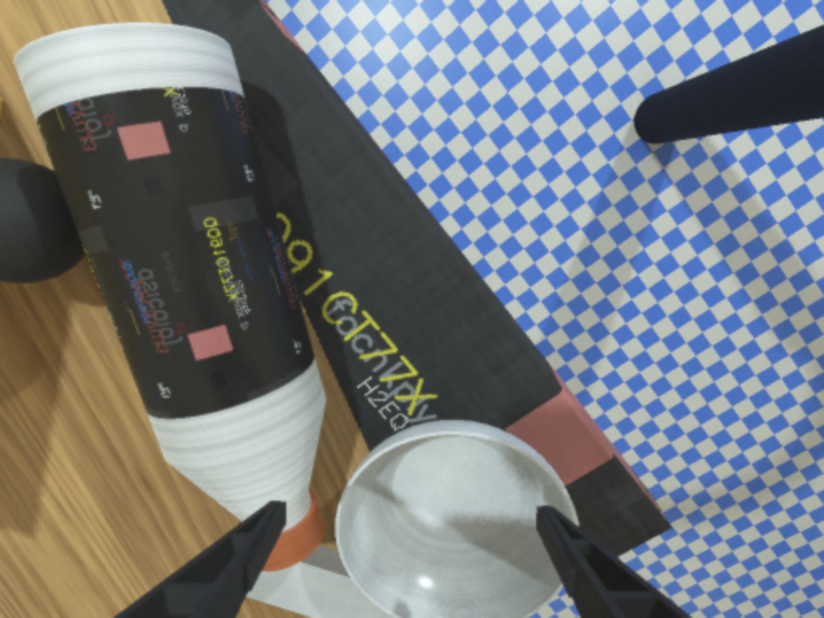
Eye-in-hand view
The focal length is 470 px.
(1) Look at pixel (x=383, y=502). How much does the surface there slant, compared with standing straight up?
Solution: 52 degrees.
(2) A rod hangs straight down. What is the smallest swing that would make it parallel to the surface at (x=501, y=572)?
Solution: 40 degrees.
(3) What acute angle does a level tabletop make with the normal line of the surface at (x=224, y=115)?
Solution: 18 degrees.
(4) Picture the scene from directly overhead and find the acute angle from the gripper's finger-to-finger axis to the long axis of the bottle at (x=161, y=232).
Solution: 78 degrees.
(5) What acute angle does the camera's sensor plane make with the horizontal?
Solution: 16 degrees.
